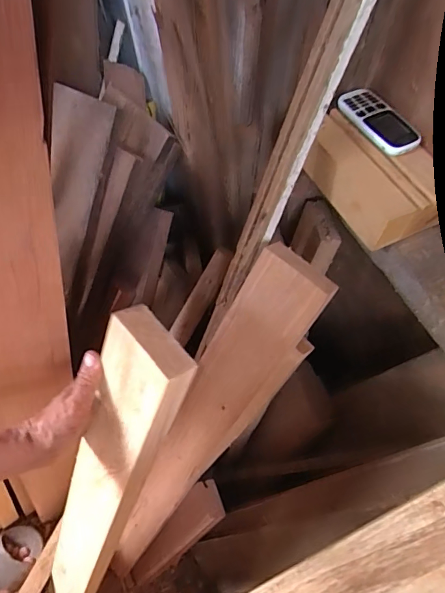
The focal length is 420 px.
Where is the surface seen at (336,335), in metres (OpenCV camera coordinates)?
(0.199, 0.067, 0.738)

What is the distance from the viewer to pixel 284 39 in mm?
508

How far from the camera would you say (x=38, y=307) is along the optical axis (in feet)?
1.386

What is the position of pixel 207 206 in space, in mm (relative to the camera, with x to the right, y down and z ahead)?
(-33, -197, 925)

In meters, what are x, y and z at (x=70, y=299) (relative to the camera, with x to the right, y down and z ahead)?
(-0.327, 0.006, 0.912)

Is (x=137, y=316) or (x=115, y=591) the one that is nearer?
(x=137, y=316)

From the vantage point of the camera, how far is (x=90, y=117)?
0.802 metres

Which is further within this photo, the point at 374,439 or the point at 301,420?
the point at 301,420

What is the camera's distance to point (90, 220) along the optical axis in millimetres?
838

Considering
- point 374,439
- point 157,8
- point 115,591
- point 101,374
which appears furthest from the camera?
point 115,591

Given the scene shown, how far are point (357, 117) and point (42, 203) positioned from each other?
367 millimetres

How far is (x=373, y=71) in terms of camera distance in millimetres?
496

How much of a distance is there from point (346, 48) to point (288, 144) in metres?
0.095

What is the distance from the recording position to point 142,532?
2.664ft

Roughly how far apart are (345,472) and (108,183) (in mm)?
650

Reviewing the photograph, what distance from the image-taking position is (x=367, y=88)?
0.514 metres

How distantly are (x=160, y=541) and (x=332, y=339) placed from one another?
1.661ft

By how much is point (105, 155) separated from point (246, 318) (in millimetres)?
485

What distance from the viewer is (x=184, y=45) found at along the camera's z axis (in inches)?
25.70

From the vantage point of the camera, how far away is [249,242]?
0.514m

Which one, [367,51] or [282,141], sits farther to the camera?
[367,51]

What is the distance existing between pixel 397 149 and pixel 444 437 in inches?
13.32

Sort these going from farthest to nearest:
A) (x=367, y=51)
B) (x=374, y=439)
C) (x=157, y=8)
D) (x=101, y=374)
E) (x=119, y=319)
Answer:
(x=157, y=8) → (x=374, y=439) → (x=367, y=51) → (x=101, y=374) → (x=119, y=319)
